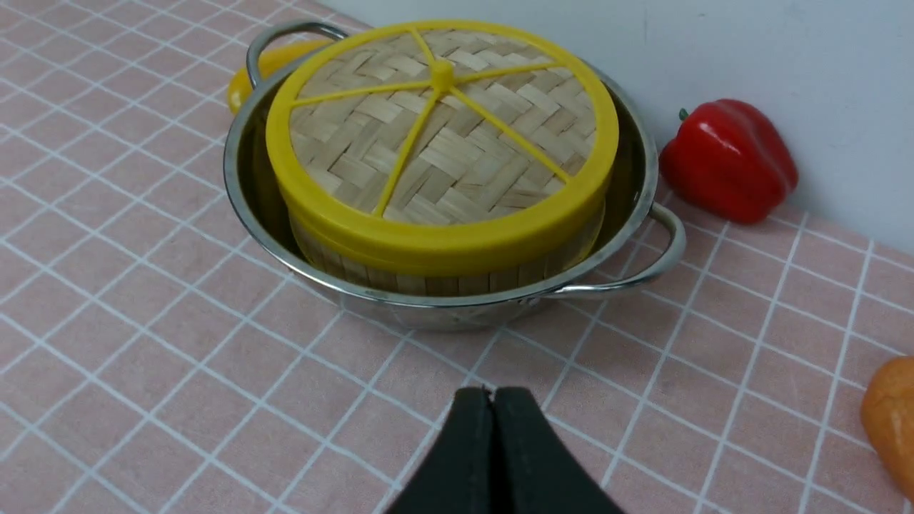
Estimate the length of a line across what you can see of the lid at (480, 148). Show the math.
Physical span ≈ 21.4 cm
Edges: (268, 148), (615, 148)
Apparent span = 615 − 268 = 347 px
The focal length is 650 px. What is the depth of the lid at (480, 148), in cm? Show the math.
Distance from the camera = focal length × physical span / apparent span = 650 × 21.4 / 347 = 40.1 cm
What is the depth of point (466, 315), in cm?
36.3
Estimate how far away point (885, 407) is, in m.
0.35
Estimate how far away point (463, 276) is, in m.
0.36
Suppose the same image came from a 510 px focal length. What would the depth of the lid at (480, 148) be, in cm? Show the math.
Distance from the camera = focal length × physical span / apparent span = 510 × 21.4 / 347 = 31.5 cm
